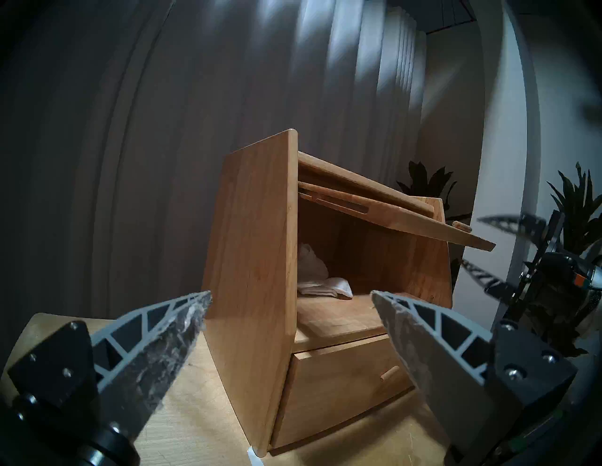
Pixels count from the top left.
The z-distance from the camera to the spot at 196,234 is 97 centimeters.
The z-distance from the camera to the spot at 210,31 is 87 centimeters.
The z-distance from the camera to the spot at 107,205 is 77 centimeters.
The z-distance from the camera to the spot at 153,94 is 81 centimeters.
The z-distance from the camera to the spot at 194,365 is 37 centimeters.
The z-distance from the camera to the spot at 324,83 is 124 centimeters.
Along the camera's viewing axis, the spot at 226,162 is 48 centimeters out.
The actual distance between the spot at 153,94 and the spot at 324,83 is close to 90 centimeters.
